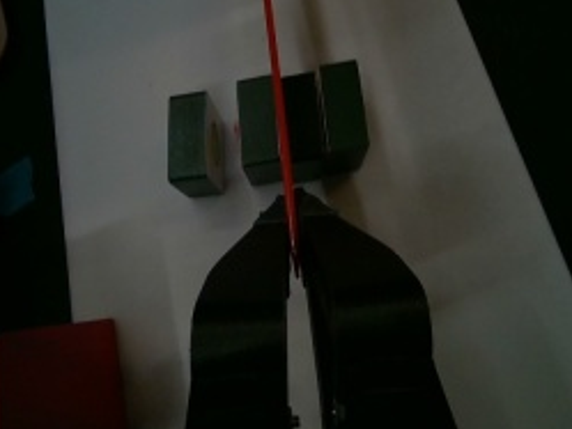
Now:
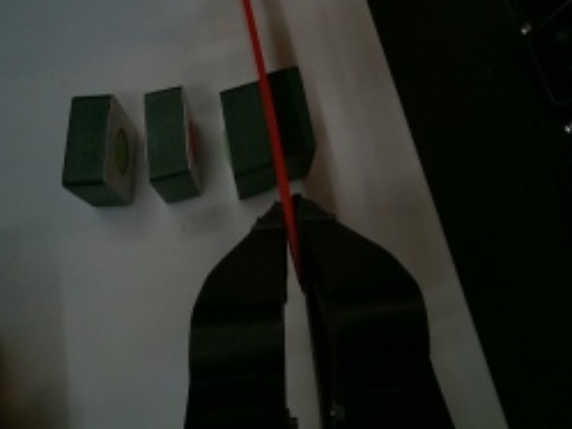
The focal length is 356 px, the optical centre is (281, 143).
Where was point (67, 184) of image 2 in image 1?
[172, 180]
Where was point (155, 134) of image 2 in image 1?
[249, 126]
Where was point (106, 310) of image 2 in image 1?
hidden
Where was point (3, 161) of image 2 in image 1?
[104, 158]
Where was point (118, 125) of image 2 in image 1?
[210, 118]
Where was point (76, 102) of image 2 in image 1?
[174, 100]
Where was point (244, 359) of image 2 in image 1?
on the gripper
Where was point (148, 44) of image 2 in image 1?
[226, 34]
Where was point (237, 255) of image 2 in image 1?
on the gripper
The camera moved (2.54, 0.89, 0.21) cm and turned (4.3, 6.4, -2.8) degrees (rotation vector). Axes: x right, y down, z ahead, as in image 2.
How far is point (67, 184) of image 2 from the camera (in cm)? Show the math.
Match in image 1: (172, 180)
Lens distortion: small, but non-square pixels can throw off triangulation
Estimated depth ≈ 16.2 cm
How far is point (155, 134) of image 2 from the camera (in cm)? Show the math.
Match in image 1: (249, 126)
Lens distortion: small
Corrected for the turn = (249, 126) rotated by (-4.3, -6.4, 2.8) degrees = (209, 150)
Shift in x = 209 − 155 = 54 px
Pixels from centre = 209 − 281 = -72 px
Depth = (focal length × move right − pixels from centre × move ahead) / shift = (356 × 2.54 − (-72) × 0.21) / 54 = (904.24 − (-15.12)) / 54 = 919.36 / 54 = 17.0 cm
